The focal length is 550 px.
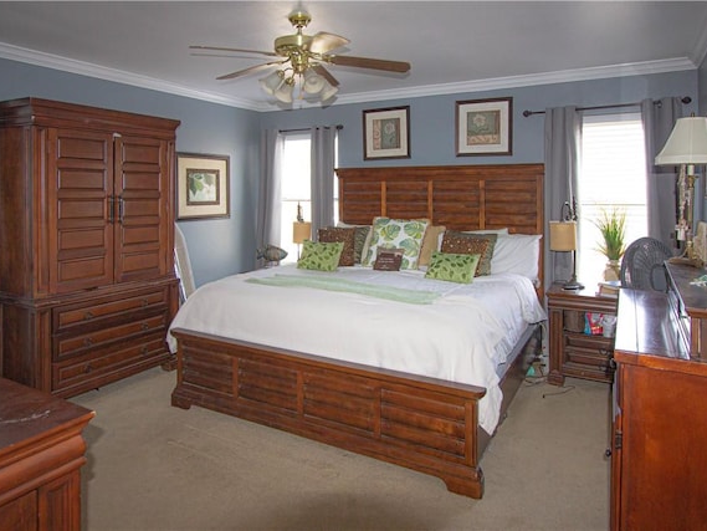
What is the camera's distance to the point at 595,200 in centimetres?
469

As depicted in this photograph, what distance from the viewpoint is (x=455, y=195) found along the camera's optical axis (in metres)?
5.11

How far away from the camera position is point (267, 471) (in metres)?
2.93

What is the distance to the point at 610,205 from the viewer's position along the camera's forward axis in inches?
182

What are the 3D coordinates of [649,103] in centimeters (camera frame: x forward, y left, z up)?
(430, -229, 125)

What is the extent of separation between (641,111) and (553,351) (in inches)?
79.4

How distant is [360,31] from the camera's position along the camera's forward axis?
3577mm

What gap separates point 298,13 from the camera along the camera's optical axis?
2967 millimetres

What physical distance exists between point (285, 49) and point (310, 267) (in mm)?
2150

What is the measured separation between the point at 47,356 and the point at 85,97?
215cm

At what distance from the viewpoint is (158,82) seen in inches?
199

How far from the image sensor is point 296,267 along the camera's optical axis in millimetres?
4779

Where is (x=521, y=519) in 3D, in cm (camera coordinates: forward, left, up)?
(253, -77, -116)

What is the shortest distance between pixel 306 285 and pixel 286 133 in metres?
2.92

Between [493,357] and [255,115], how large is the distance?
4.41 metres

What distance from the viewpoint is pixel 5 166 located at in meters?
3.71

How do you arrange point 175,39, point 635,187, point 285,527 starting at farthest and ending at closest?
point 635,187 → point 175,39 → point 285,527

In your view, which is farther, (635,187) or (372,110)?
(372,110)

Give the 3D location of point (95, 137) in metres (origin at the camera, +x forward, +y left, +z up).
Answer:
(3.88, 1.83, 0.91)

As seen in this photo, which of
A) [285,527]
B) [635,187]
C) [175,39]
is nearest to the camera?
[285,527]

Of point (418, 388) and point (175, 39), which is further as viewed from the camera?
point (175, 39)

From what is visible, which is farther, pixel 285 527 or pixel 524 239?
pixel 524 239

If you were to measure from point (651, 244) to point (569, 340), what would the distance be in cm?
107
